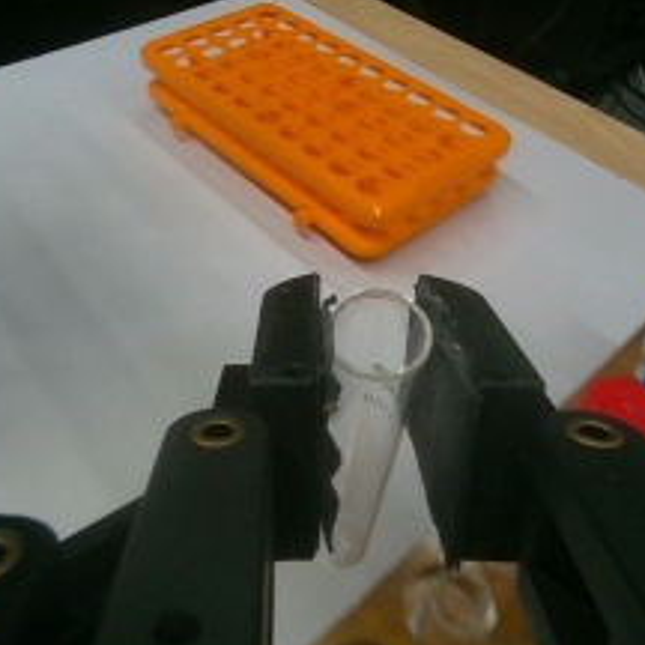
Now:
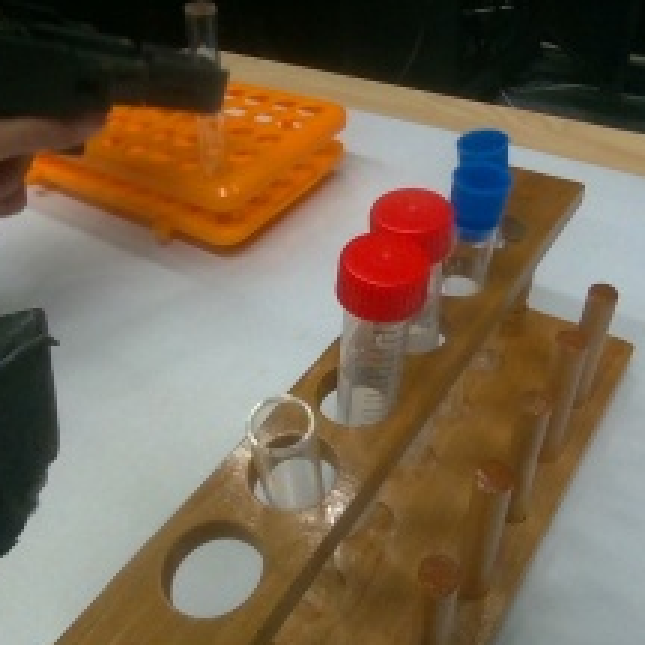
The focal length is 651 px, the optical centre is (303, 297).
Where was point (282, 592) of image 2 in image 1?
out of view
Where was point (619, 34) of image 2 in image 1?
out of view
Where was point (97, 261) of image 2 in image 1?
[230, 234]
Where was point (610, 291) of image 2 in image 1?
out of view
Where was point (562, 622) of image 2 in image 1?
out of view
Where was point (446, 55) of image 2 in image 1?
[594, 18]
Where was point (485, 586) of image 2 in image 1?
out of view
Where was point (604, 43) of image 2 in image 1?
out of view
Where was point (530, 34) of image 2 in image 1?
out of view
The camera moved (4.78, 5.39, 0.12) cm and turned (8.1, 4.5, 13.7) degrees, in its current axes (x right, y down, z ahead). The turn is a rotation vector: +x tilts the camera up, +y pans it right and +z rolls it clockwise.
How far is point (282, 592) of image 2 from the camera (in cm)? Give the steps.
Match in image 1: out of view, so can't triangulate
Depth by eye ≈ 13.8 cm
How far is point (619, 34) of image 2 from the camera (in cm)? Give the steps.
Match in image 1: out of view, so can't triangulate
Depth by eye ≈ 153.4 cm
